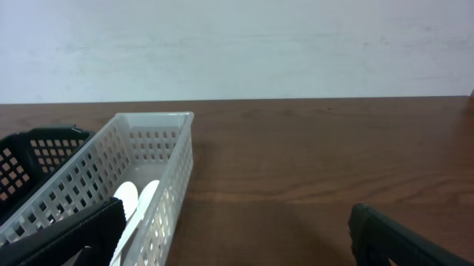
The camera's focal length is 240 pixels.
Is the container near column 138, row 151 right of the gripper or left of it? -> left
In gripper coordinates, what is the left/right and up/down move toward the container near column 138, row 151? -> 155mm left / 116mm down
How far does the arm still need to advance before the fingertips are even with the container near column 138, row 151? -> approx. 263mm
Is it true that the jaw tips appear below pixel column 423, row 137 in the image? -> yes
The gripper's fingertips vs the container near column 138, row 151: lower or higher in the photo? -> lower
